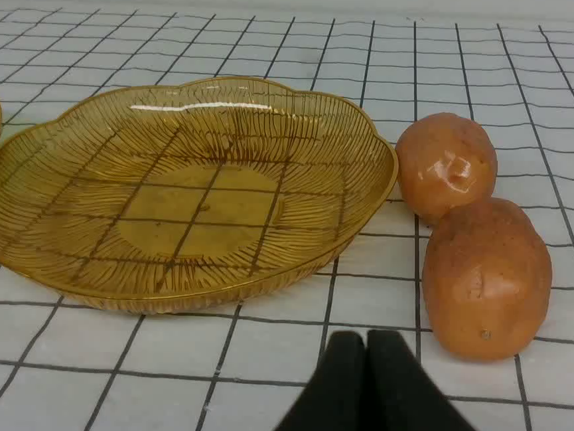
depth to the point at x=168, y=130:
47.6 centimetres
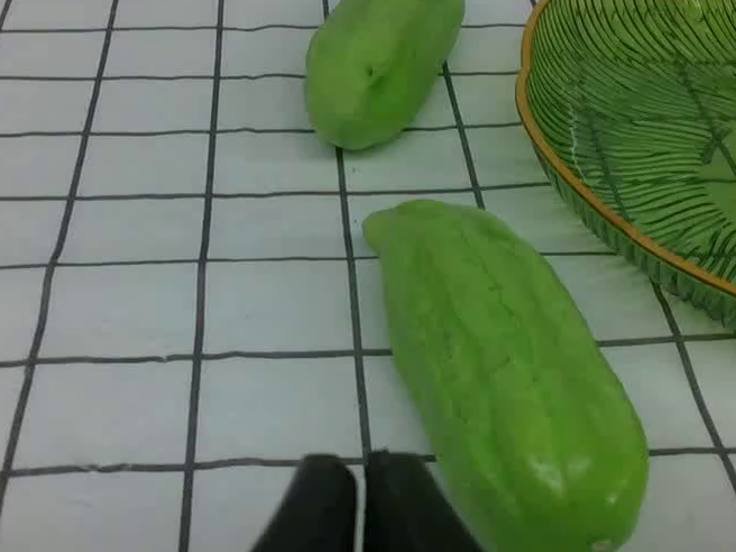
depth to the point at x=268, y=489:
26.2 centimetres
